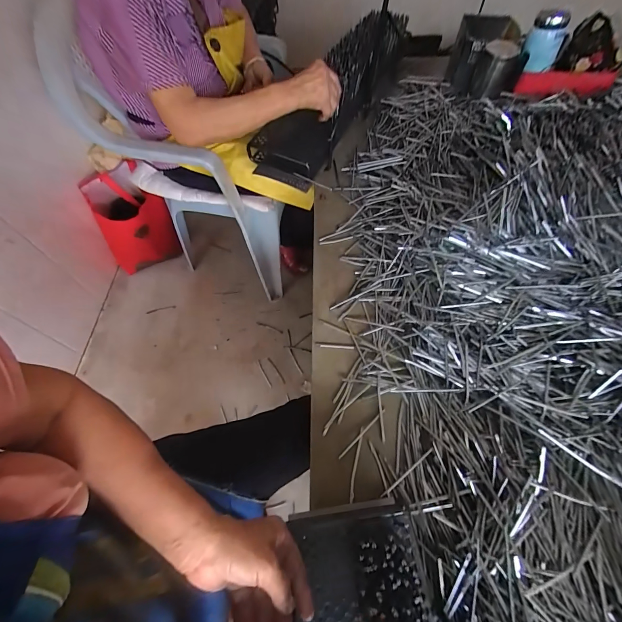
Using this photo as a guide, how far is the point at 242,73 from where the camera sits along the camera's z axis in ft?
2.392

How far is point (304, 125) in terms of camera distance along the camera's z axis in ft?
2.151

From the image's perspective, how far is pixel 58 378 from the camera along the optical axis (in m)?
0.332

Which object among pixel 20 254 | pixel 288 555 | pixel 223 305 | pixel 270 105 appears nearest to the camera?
pixel 288 555

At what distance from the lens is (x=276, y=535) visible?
331 millimetres

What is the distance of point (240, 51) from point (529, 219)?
0.703 metres

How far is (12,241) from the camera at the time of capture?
2.667 ft

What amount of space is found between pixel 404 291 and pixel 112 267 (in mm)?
1090

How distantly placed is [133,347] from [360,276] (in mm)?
867

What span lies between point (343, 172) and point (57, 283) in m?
0.886

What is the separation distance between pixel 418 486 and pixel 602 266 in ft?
1.543

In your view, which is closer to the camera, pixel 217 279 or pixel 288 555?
pixel 288 555

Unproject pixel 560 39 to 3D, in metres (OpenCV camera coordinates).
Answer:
(0.658, -0.717, 0.850)

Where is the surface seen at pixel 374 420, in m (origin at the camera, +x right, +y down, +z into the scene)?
(0.098, 0.168, 0.495)

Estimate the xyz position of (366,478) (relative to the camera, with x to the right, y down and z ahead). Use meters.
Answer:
(0.080, 0.239, 0.458)

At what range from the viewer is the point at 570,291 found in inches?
21.34

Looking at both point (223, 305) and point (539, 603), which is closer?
point (539, 603)

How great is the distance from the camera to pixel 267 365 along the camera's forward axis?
105.8cm

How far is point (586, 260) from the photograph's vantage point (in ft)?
1.788

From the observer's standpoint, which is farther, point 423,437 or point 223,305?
point 223,305

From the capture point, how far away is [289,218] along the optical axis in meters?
1.081

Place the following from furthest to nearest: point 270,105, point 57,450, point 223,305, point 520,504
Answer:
1. point 223,305
2. point 270,105
3. point 520,504
4. point 57,450

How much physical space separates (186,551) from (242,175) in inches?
28.79
